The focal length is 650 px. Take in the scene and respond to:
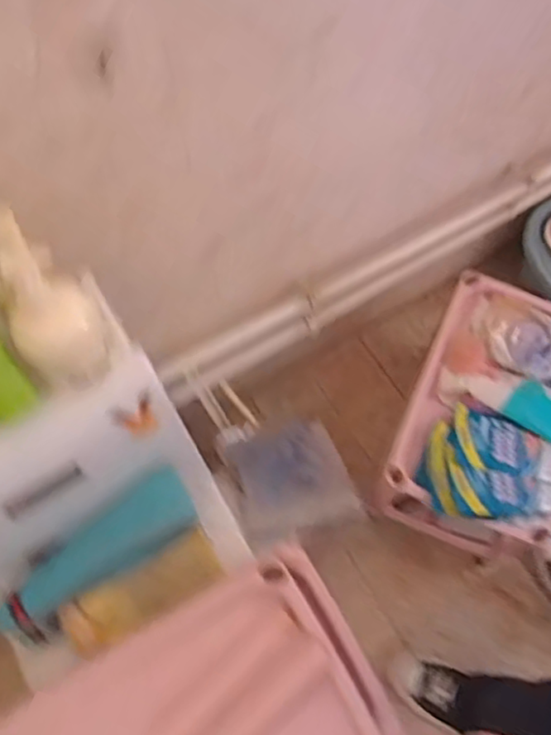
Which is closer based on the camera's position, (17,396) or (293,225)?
(17,396)

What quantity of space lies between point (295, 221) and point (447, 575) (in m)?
0.777

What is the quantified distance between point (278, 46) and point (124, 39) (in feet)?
0.593

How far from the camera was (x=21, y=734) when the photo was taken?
0.768 metres

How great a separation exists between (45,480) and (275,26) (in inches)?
21.40

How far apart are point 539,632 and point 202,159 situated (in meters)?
1.079

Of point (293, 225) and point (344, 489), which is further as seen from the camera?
point (344, 489)

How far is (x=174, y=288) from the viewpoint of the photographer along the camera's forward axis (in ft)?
3.092

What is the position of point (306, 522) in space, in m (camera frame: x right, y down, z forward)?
(0.057, 0.278, 1.180)

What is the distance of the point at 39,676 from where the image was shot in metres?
0.867

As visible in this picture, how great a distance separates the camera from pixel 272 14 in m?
0.654

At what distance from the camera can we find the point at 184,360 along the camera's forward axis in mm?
1126

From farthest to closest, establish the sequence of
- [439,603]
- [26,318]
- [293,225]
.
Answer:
[439,603] > [293,225] > [26,318]

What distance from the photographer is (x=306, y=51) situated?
72.6 cm

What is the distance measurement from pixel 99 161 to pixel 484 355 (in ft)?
2.468

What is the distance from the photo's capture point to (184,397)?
4.042 ft

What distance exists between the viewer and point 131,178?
0.754m

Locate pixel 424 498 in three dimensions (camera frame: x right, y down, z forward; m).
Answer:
(0.248, 0.219, 1.084)

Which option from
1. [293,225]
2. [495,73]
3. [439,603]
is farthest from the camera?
[439,603]

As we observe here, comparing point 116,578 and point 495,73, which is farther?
point 495,73

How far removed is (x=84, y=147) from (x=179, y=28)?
0.155 m

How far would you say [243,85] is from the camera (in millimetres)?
728

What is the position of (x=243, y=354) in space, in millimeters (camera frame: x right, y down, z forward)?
(-57, -25, 1186)
